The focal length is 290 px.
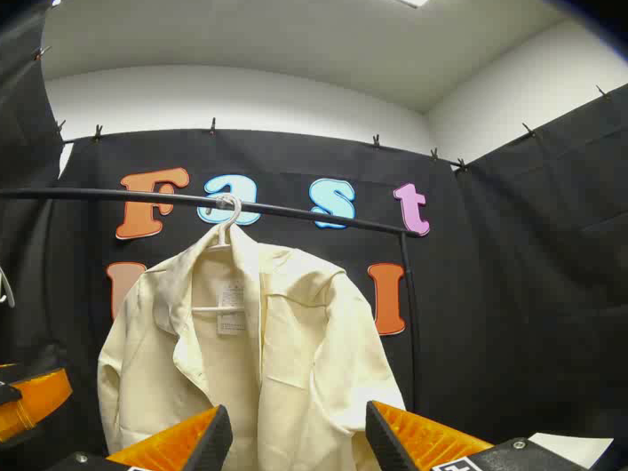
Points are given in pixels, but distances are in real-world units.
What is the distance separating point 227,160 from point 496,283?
4.799ft

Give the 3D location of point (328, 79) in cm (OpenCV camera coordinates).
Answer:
(17.7, -174.7, 239.4)

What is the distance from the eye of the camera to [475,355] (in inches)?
43.36

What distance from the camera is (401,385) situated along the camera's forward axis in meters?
0.893

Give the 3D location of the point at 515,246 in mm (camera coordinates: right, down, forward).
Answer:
(1031, 19, 1181)

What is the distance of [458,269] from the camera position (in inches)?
50.31

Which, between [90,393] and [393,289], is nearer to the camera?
[90,393]

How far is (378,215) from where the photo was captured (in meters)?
1.273

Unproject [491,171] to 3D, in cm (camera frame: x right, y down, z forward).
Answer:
(104.0, -45.8, 139.3)

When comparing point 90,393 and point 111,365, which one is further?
point 90,393

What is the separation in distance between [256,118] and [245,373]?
2049mm

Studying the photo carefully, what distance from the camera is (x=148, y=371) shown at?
0.327m

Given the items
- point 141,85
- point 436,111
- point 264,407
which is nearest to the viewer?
point 264,407

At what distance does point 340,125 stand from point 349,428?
2.418m

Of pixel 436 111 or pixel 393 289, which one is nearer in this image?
pixel 393 289

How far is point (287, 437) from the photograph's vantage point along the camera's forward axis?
0.244 m

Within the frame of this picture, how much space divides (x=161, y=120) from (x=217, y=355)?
177.7cm

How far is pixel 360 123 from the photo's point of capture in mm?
2359

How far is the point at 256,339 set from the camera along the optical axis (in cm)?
32.1

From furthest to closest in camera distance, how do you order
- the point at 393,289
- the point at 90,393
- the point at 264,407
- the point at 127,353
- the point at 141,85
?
the point at 141,85 → the point at 393,289 → the point at 90,393 → the point at 127,353 → the point at 264,407

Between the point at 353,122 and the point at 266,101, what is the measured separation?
0.774 m

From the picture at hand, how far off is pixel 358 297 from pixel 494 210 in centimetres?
139.9

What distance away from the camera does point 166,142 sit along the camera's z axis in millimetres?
1128
